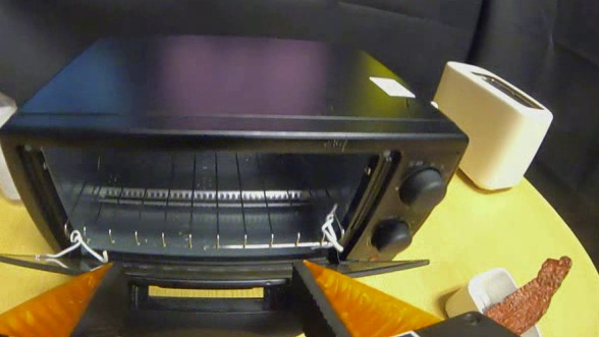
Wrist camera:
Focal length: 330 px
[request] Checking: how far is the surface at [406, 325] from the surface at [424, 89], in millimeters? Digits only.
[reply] 904
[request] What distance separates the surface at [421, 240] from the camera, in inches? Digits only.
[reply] 14.7
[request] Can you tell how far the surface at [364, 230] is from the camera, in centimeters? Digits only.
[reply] 26.8
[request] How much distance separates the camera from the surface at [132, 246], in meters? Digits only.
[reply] 0.269
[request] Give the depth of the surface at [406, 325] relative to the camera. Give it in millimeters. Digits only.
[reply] 97
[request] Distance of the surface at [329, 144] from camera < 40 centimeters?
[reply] Yes.
